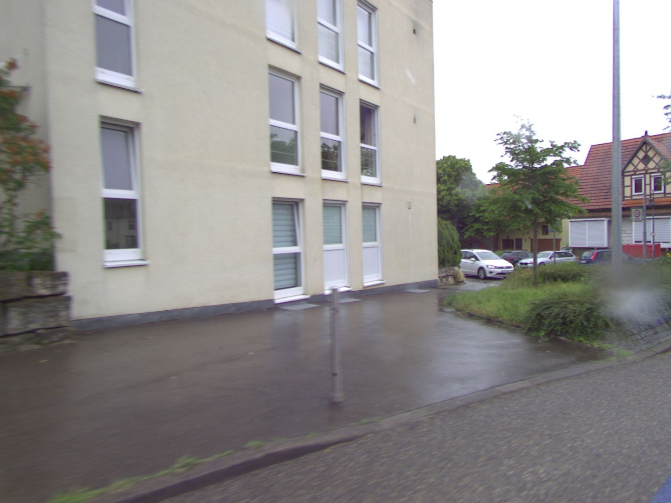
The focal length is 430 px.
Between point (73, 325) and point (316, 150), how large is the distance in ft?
21.0

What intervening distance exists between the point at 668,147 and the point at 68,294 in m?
40.2

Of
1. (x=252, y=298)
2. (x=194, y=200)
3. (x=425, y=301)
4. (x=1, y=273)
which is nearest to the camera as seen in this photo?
(x=1, y=273)

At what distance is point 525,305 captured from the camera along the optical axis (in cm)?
762

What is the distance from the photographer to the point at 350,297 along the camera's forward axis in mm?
11246

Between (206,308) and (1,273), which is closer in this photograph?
(1,273)

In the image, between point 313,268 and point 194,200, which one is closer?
point 194,200

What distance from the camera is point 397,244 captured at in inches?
525

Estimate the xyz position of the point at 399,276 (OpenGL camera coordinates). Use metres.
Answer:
(2.01, -0.75, -13.44)

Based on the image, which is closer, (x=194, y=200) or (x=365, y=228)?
(x=194, y=200)

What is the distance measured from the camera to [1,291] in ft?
17.3

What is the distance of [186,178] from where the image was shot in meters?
7.82

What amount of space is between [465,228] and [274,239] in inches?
1562

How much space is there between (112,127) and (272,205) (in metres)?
3.58

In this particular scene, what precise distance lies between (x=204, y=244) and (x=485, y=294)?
613 centimetres

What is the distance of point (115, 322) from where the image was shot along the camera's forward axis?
270 inches

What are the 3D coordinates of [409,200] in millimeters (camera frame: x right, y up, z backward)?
(2406, 1597, -13822)

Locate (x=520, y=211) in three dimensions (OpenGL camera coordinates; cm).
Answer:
(473, 99, -1083)

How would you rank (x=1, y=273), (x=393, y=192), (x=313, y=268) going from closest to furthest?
(x=1, y=273) < (x=313, y=268) < (x=393, y=192)

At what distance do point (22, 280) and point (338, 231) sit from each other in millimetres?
7118

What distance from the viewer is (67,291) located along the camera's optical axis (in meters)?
6.37

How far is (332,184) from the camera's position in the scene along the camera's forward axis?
10.9 m

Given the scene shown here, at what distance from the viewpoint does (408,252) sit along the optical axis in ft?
45.5
